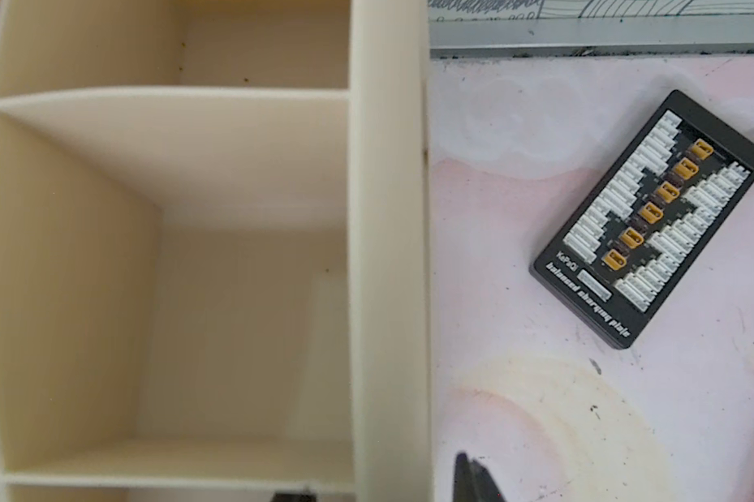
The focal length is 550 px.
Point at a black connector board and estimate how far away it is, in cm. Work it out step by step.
Position in the image: (627, 242)
Endpoints: (576, 311), (720, 121)
Apparent size = sqrt((720 - 576)**2 + (311 - 121)**2) = 238 px
Physical size ~ 14.3 cm
Depth = focal length * physical size / apparent size = 550 * 14.3 / 238 = 33.0 cm
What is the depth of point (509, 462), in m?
0.314
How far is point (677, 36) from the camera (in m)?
0.388
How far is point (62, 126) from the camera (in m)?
0.103
